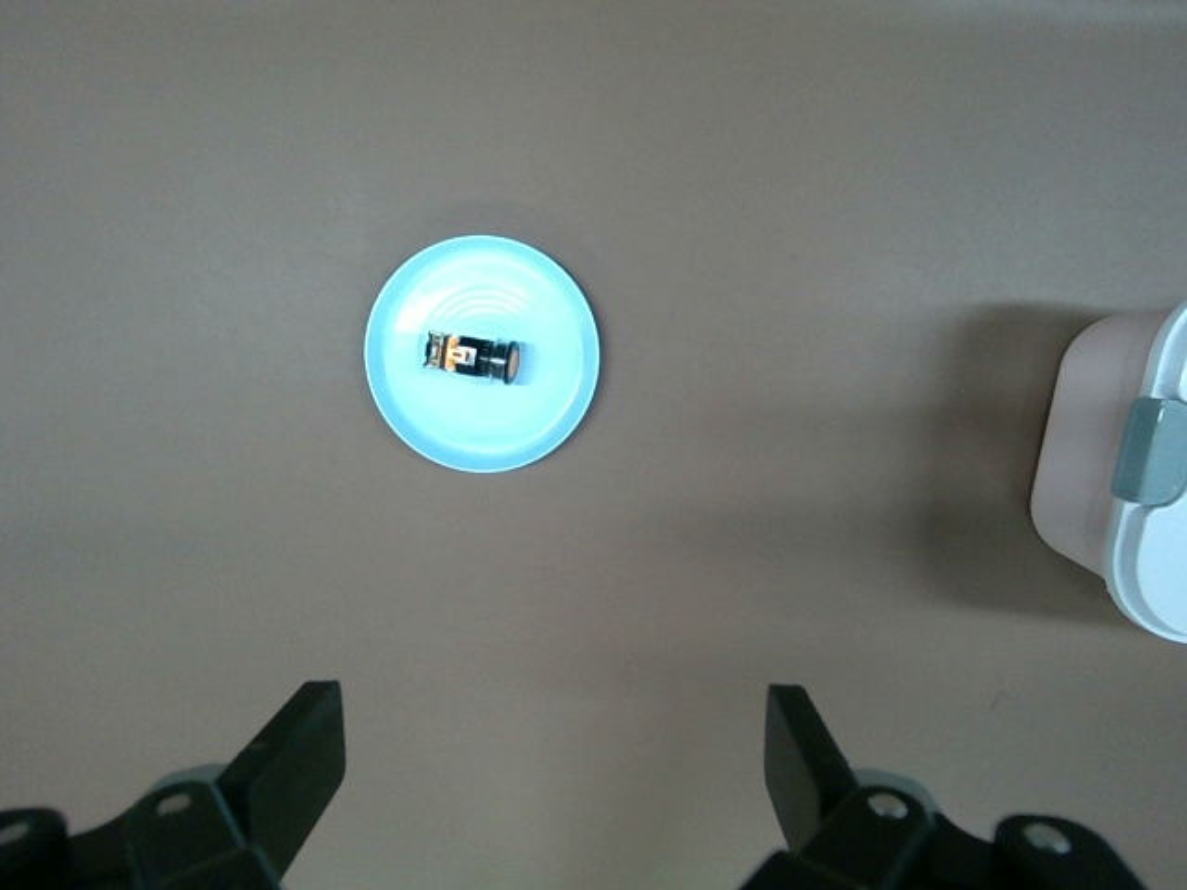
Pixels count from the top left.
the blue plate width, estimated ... 18.6 centimeters
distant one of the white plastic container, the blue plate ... the blue plate
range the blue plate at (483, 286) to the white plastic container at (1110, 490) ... 46.8 centimeters
